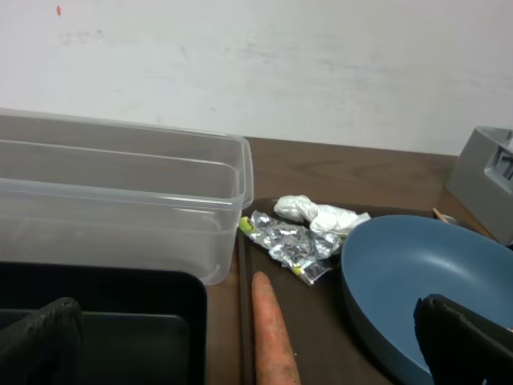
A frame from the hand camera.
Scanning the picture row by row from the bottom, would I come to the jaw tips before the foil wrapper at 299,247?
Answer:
yes
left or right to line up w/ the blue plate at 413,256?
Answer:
right
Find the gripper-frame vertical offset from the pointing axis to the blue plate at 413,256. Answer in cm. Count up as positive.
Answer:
-15.0
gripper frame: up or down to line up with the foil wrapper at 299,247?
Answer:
down
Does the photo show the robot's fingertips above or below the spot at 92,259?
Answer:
below
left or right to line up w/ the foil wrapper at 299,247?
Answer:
right
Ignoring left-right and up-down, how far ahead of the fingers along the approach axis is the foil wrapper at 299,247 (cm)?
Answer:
21.8
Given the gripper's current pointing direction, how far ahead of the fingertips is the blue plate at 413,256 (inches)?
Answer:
9.0
